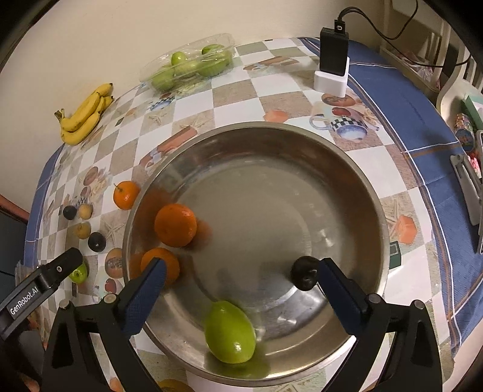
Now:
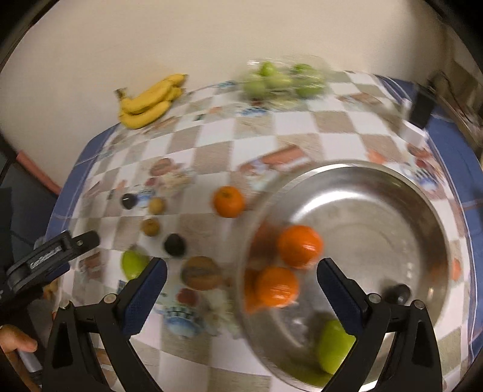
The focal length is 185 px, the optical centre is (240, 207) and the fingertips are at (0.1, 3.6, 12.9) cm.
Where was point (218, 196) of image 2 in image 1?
[115, 192]
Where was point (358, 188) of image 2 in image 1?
[244, 153]
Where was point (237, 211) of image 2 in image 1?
[131, 202]
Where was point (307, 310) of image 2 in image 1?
[197, 290]
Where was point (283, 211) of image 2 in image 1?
[166, 193]
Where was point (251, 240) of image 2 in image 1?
[131, 228]
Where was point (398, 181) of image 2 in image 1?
[284, 134]
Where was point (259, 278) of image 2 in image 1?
[141, 261]
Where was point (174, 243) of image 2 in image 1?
[94, 241]
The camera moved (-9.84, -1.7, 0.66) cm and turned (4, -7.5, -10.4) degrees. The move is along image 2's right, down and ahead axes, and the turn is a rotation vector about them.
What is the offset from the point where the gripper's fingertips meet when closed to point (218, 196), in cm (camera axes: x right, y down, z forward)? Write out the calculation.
In image 1: (115, 192)
Lens distortion: too large to triangulate
Depth ~ 20.2 cm
Right of the camera = (x - centre x) * depth / focal length = (218 - 240) * 20.2 / 185 = -2.4 cm
Down from the camera = (y - centre y) * depth / focal length = (196 - 207) * 20.2 / 185 = -1.2 cm
Offset = (right, down, depth) - fingertips = (-2.4, -1.2, 20.2) - (0.1, 3.6, 12.9) = (-2.5, -4.8, 7.3) cm
Between the fingers? no
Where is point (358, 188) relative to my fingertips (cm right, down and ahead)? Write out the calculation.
In image 1: (244, 153)
Lens distortion: too large to triangulate
Depth ~ 18.1 cm
Right of the camera ~ 13.5 cm
Down from the camera ~ -2.2 cm
Offset = (right, down, depth) - fingertips = (13.5, -2.2, 18.1) - (0.1, 3.6, 12.9) = (13.4, -5.8, 5.2) cm
Between the fingers? no
